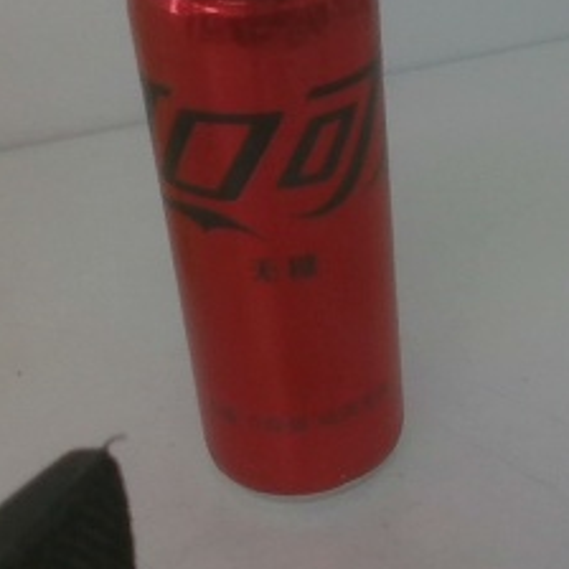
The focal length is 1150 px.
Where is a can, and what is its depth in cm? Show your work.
Location: (265, 196)
Edge pixels: (166, 208), (386, 191)
Size in pixels = √((386 − 166)² + (208 − 191)²) = 221 px
Real size ≈ 5.2 cm
Distance = focal length × real size ÷ size in pixels = 1150 × 5.2 ÷ 221 = 27.1 cm
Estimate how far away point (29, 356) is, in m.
0.379
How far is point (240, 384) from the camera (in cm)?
29.4
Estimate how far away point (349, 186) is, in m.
0.268
